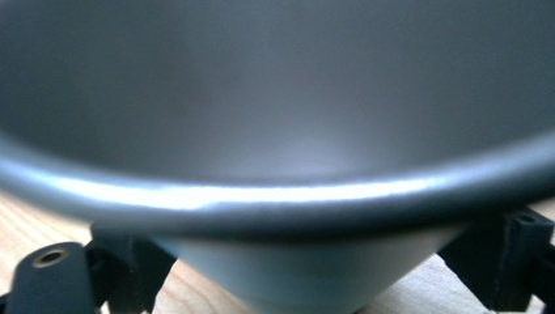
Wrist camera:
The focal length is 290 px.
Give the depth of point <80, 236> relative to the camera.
Roughly 14.4cm from the viewpoint.

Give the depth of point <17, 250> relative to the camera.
Roughly 14.1cm from the viewpoint.

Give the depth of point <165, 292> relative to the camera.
Roughly 12.5cm from the viewpoint.

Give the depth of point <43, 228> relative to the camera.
Roughly 15.2cm from the viewpoint.

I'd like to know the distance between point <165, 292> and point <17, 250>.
They're about 8.3cm apart.

